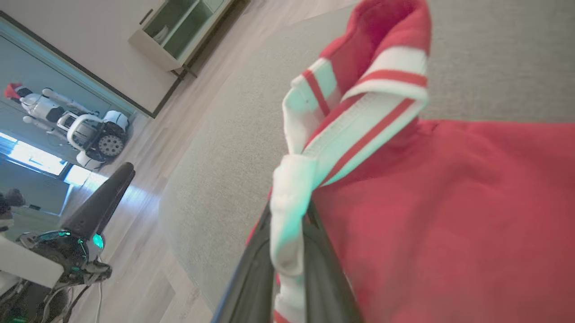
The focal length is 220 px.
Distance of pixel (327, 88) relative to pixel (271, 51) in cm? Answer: 44.0cm
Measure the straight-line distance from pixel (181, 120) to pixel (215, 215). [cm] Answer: 173.2cm
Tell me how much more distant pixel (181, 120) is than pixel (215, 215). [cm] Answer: 146.7cm
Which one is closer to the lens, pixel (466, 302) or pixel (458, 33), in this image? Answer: pixel (466, 302)
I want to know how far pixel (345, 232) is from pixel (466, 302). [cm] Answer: 6.9cm
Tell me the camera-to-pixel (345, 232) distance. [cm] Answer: 14.3cm
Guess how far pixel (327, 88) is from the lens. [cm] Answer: 9.1cm
